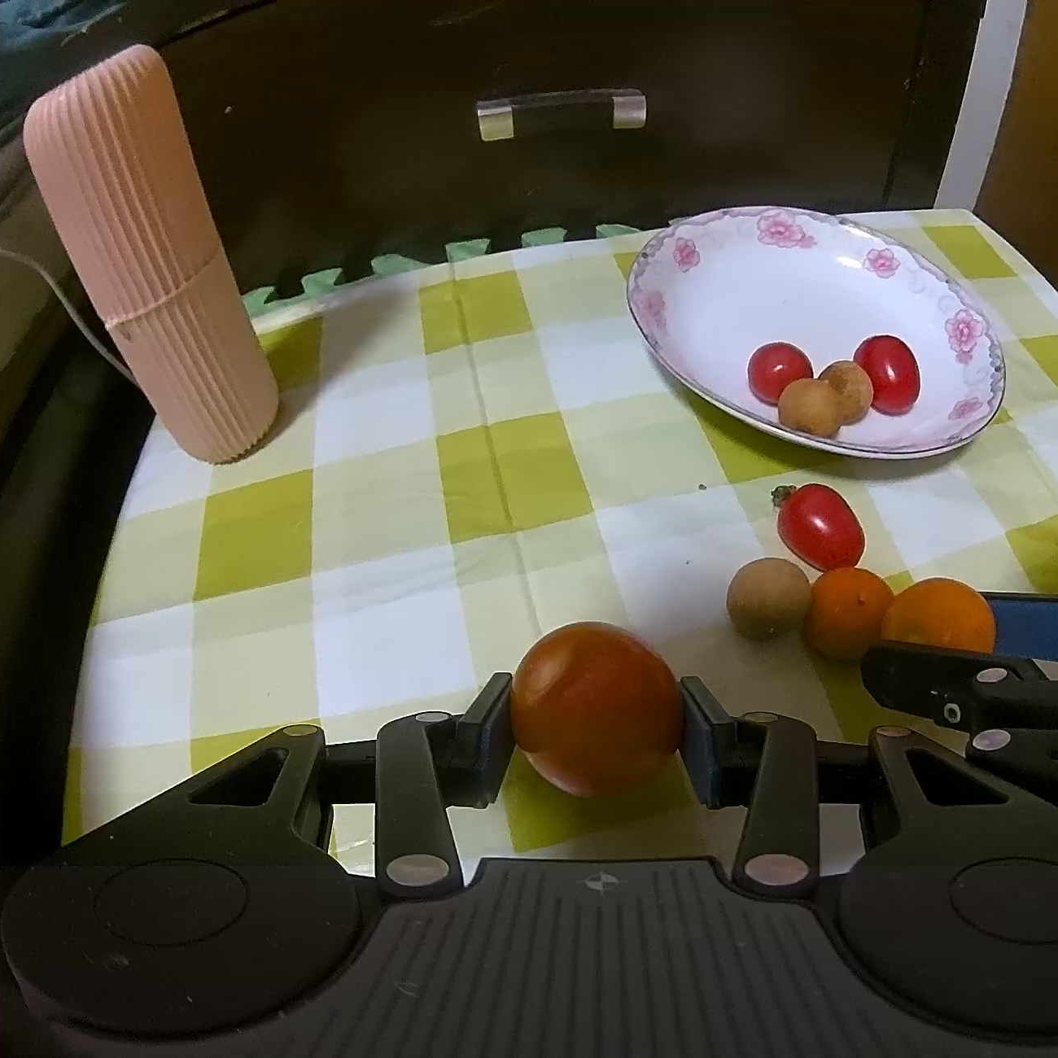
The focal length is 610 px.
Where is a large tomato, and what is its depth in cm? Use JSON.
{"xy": [595, 706], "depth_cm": 12.6}
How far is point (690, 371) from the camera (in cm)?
24.6
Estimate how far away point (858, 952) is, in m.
0.04
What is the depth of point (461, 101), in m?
0.26
